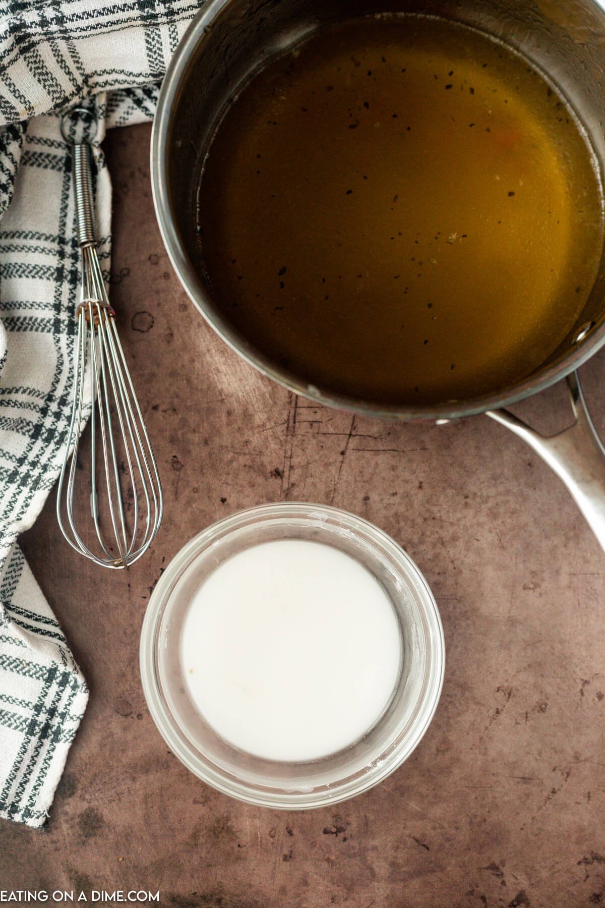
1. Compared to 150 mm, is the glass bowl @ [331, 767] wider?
no
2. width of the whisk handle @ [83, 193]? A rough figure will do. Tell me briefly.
Looks like 7 mm.
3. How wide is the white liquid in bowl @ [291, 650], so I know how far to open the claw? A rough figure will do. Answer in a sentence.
It measures about 85 mm.
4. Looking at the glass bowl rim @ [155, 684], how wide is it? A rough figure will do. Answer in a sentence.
My estimate is 117 mm.
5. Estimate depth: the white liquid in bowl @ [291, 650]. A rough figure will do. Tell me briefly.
Roughly 344 mm from the viewpoint.
